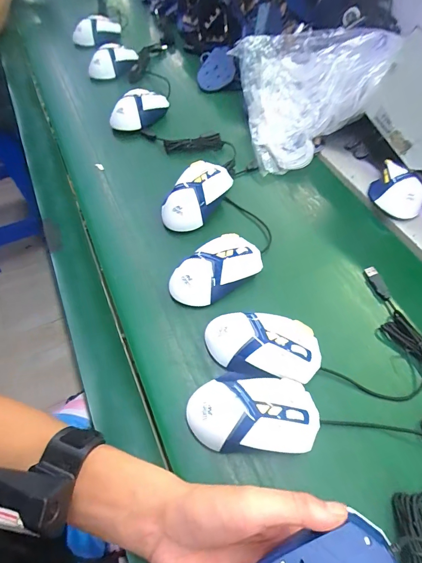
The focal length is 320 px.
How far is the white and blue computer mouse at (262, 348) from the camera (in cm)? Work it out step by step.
Endpoints: (204, 333), (321, 356)
Actual size ≈ 12.7 cm
Apparent size = √((321 − 204)² + (356 − 333)²) = 119 px
Distance from the camera = focal length × actual size / apparent size = 320 × 12.7 / 119 = 34.2 cm
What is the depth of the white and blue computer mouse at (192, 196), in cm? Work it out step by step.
Endpoints: (218, 164), (169, 230)
Actual size ≈ 11.7 cm
Apparent size = √((218 − 169)² + (230 − 164)²) = 82 px
Distance from the camera = focal length × actual size / apparent size = 320 × 11.7 / 82 = 45.7 cm
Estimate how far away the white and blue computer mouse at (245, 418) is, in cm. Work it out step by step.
Endpoints: (186, 411), (319, 415)
Actual size ≈ 12.7 cm
Apparent size = √((319 − 186)² + (415 − 411)²) = 133 px
Distance from the camera = focal length × actual size / apparent size = 320 × 12.7 / 133 = 30.6 cm
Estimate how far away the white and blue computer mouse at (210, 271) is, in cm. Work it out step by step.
Endpoints: (173, 299), (254, 244)
Actual size ≈ 12.0 cm
Apparent size = √((254 − 173)² + (299 − 244)²) = 98 px
Distance from the camera = focal length × actual size / apparent size = 320 × 12.0 / 98 = 39.2 cm
